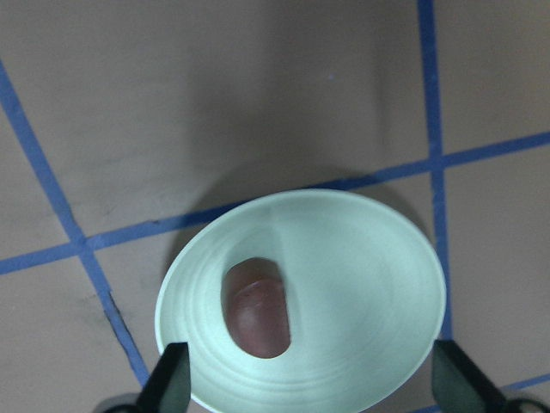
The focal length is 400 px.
Say how far the spot at (442, 75) is from the spot at (88, 370). (Unit: centimeters)
Roughly 31.9 cm.
Say how far the spot at (246, 109) is from the spot at (454, 349). (Unit: centimeters)
Roughly 16.7 cm.
Say how far the spot at (32, 295) is from the spot at (385, 186). (Unit: centimeters)
Roughly 24.7 cm.
What's the distance from my viewpoint to the spot at (385, 186) in centimeters?
Roughly 26.8 cm.
how far away is the spot at (32, 295) from the camera in this shot
(Unit: centimeters)
Roughly 26.5 cm.
Checking: how far is the spot at (246, 109) from my camera right now in centimeters?
Roughly 23.7 cm.
Estimate the distance between the camera and the spot at (454, 349). (Unit: centimeters)
Roughly 13.5 cm.
Which of the two, the spot at (88, 370) or the spot at (442, 75), is further from the camera?
The spot at (88, 370).
